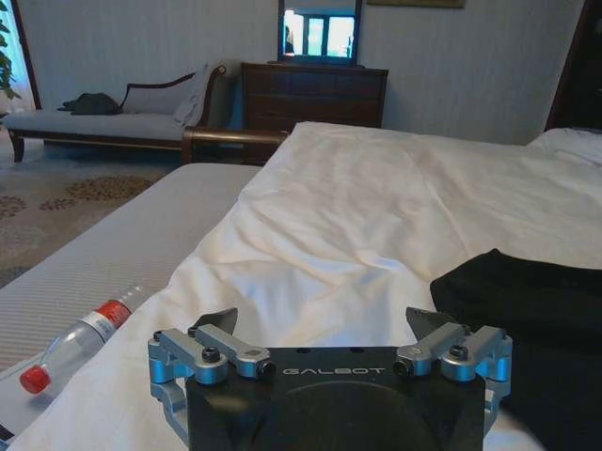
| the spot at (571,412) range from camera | 0.29 m |
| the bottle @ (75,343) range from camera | 0.52 m |
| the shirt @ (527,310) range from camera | 0.42 m |
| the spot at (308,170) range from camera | 0.97 m |
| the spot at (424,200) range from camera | 0.76 m |
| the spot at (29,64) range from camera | 3.37 m |
